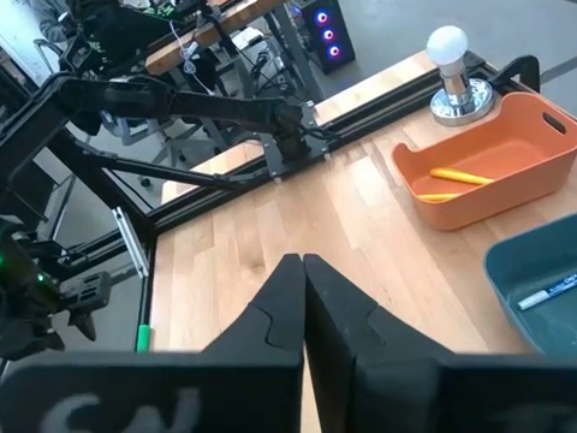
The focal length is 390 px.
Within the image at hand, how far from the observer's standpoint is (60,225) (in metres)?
3.037

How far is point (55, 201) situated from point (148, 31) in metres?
2.142

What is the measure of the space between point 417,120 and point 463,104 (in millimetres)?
86

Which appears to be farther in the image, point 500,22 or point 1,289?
point 500,22

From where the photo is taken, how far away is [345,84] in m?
2.665

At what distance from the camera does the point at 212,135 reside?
2142 millimetres

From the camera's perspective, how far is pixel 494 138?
0.611 meters

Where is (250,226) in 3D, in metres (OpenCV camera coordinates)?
(-0.074, 0.019, 0.734)

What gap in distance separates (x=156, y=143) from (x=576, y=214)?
9.218 ft

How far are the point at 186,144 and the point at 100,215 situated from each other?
89.8 centimetres

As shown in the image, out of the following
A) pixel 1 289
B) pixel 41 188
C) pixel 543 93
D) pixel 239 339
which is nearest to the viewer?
pixel 239 339

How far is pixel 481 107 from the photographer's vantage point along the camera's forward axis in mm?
666

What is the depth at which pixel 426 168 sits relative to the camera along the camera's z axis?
0.625 metres

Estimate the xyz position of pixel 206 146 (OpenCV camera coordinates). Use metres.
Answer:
(-0.572, -0.484, 2.634)

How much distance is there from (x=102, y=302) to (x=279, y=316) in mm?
500

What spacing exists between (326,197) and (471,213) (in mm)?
249

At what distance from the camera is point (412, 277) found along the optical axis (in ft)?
1.750

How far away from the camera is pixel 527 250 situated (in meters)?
0.435

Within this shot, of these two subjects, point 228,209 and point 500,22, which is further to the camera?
point 500,22

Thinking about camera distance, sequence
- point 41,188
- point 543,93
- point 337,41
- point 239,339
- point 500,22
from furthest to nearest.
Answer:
point 41,188, point 337,41, point 500,22, point 543,93, point 239,339

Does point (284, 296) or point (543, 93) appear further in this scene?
point (543, 93)

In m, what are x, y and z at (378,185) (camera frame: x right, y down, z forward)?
(0.150, -0.052, 0.673)

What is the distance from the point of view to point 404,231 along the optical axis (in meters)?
0.588
